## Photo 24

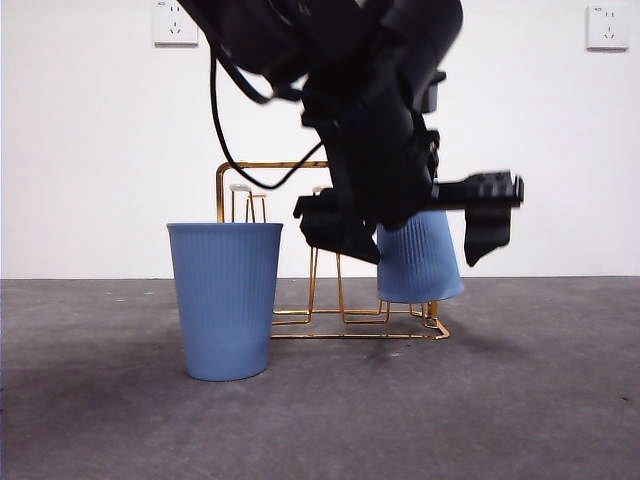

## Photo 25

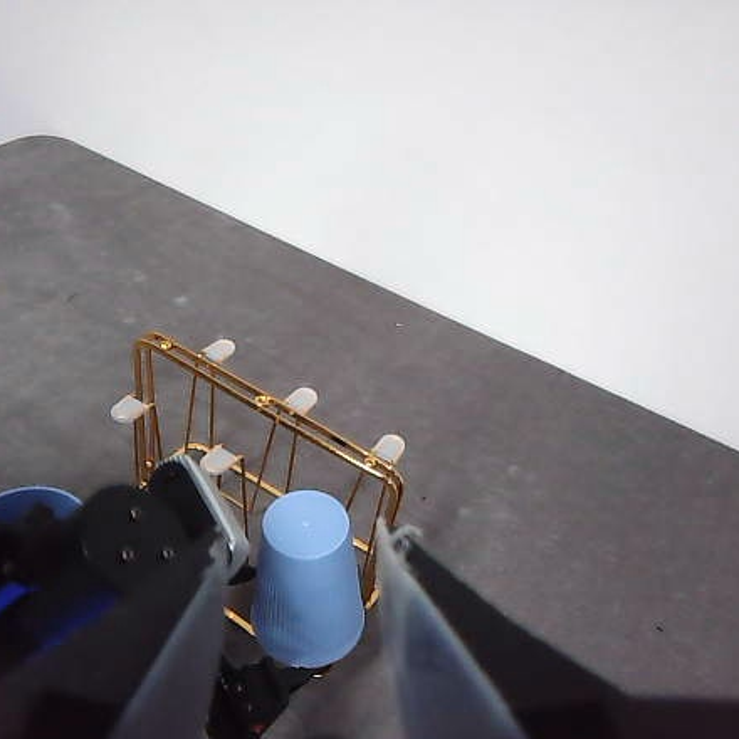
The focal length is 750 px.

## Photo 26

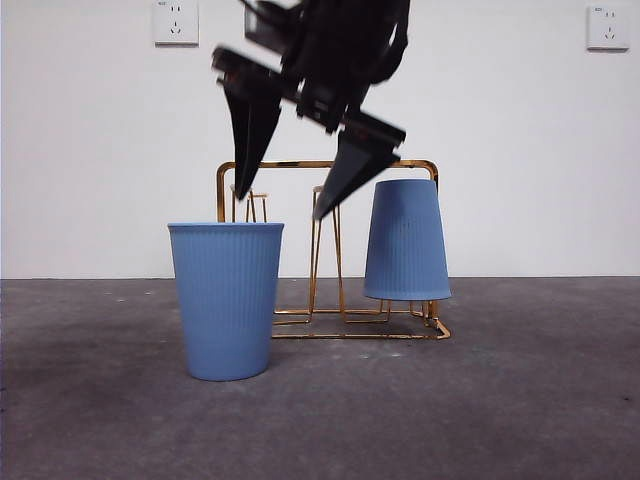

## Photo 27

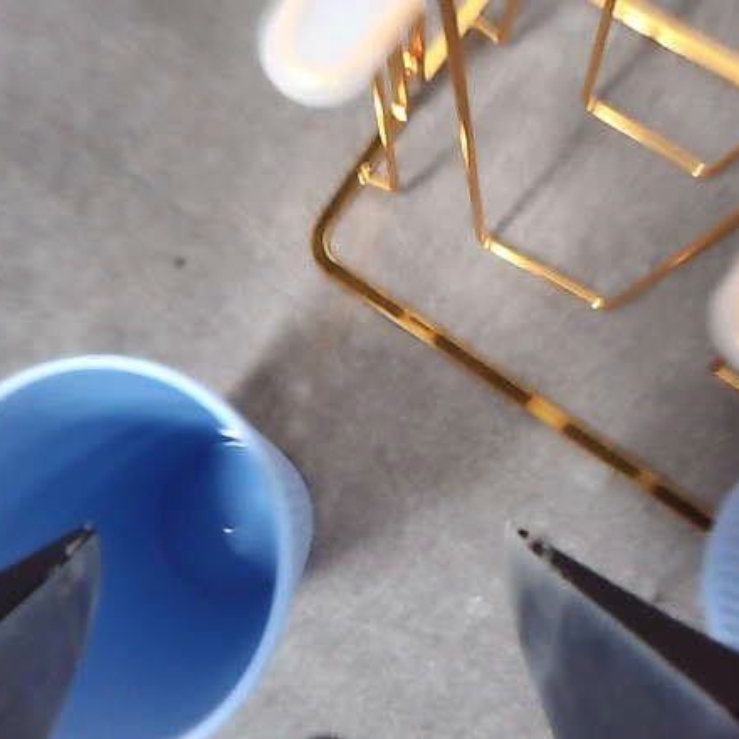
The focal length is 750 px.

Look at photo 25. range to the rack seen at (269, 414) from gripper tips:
41.6 centimetres.
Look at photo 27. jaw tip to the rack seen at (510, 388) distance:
13.2 centimetres.
